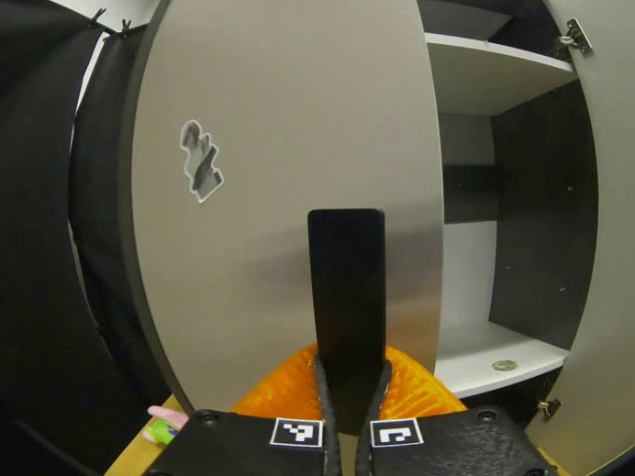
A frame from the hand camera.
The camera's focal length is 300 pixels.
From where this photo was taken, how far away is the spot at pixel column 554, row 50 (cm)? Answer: 19
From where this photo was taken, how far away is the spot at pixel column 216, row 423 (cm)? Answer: 7
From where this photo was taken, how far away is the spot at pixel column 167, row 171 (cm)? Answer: 20
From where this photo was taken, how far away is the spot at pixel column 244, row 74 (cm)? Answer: 19
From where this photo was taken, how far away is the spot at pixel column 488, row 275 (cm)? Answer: 47
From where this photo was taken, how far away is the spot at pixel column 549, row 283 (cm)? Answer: 30
